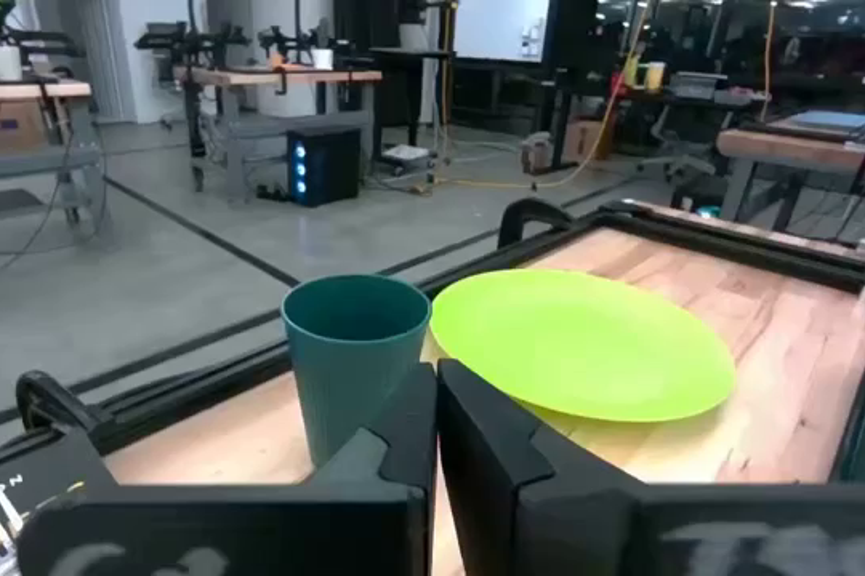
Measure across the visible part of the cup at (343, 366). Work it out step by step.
Actual span ≈ 6.7 cm
Endpoints: (294, 377), (420, 351)
Span in pixels = √((420 − 294)² + (377 − 351)²) = 129 px
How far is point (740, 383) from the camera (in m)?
0.42
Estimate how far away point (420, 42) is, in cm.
390.2
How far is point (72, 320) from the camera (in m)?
2.07
